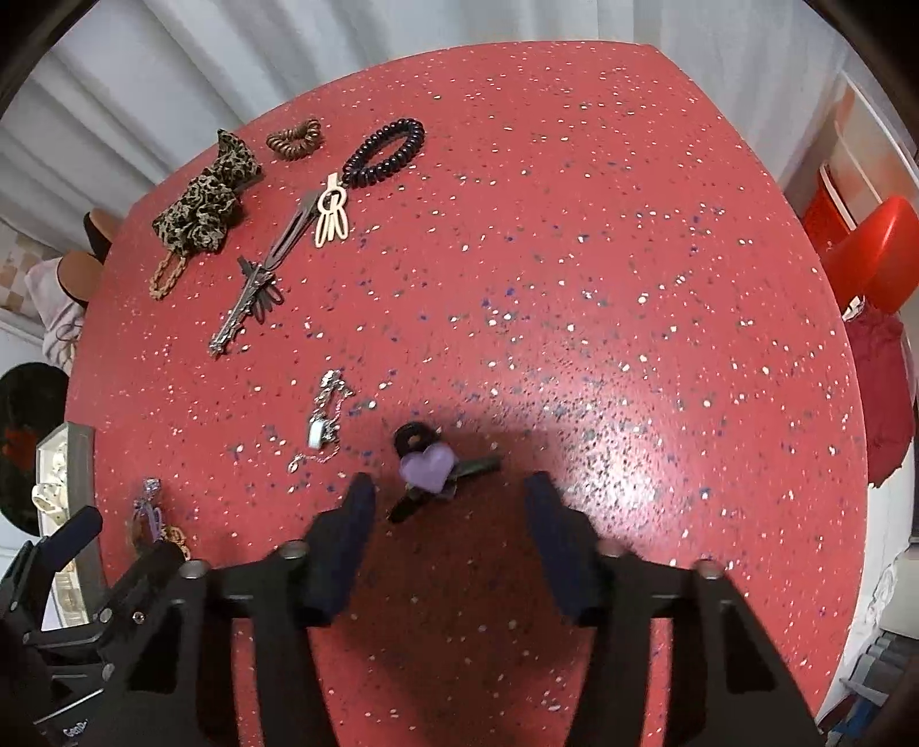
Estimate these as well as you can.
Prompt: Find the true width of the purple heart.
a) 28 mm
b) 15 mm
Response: b

